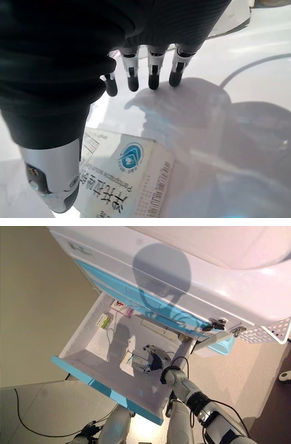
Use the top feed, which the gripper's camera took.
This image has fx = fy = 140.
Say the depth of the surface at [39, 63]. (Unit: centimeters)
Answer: About 4.1cm.
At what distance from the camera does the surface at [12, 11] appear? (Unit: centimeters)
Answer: About 3.4cm.
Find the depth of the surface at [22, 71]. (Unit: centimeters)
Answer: About 4.0cm.
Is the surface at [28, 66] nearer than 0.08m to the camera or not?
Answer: Yes.
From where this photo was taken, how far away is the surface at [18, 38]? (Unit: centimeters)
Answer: About 3.7cm.
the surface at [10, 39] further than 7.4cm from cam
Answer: No.
